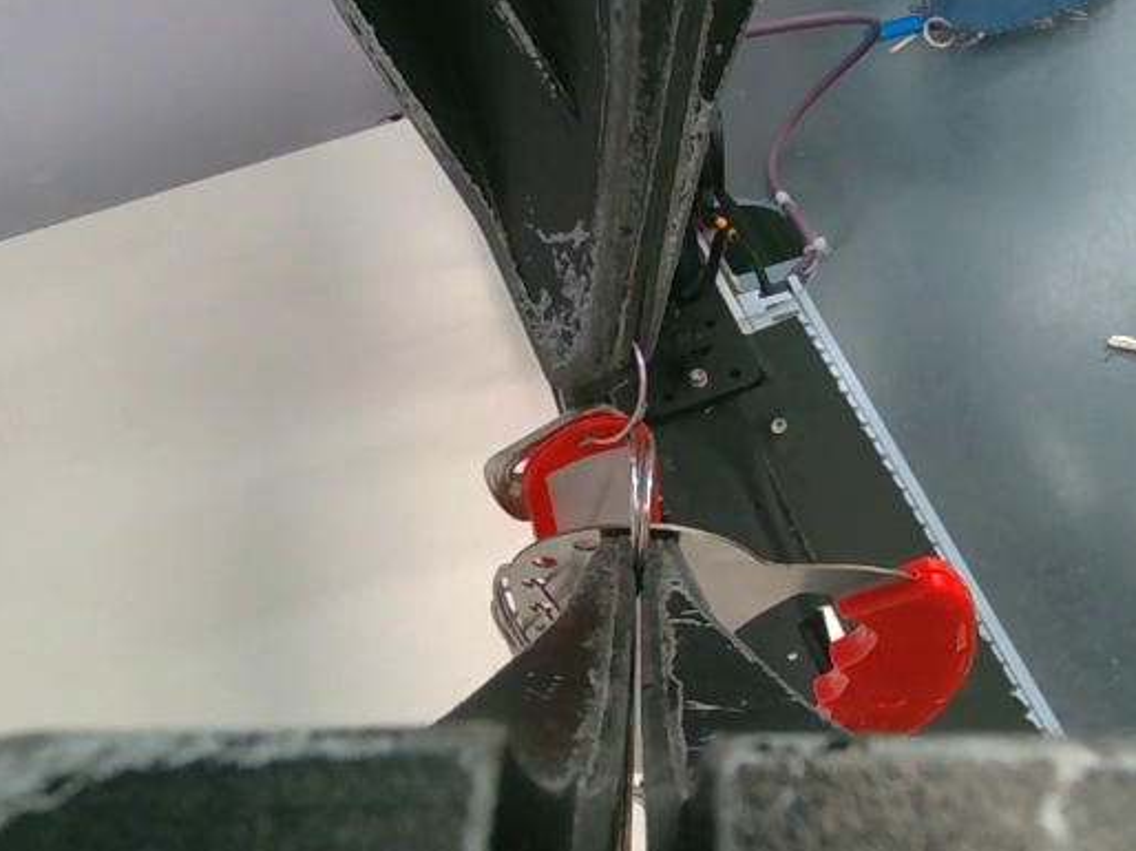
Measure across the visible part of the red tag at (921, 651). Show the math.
True size ≈ 2.5 cm
Opposite edges: (848, 632), (970, 665)
Size in the image = √((970 − 848)² + (665 − 632)²) = 126 px
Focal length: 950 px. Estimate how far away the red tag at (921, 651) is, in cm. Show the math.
Depth = focal length × true size ÷ size in the image = 950 × 2.5 ÷ 126 = 18.8 cm
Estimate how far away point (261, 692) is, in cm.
47.5
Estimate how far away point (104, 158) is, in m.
0.732
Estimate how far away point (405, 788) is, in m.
0.033
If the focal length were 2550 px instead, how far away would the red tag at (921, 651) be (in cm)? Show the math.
Depth = focal length × true size ÷ size in the image = 2550 × 2.5 ÷ 126 = 50.6 cm
